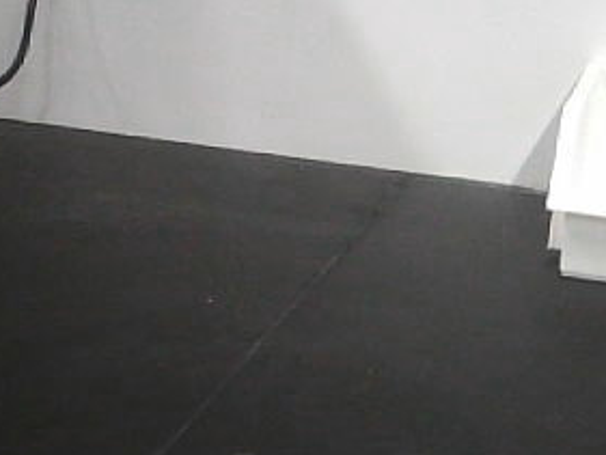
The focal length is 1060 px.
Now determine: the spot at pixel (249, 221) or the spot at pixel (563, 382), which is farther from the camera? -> The spot at pixel (249, 221)
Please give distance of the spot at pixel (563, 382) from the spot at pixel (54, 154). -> 21.5 inches
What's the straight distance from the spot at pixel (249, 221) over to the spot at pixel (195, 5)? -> 10.0 inches
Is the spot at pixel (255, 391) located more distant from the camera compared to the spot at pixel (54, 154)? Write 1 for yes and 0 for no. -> 0
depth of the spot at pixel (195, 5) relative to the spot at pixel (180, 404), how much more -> 16.9 inches
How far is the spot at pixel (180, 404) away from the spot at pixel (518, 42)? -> 19.4 inches
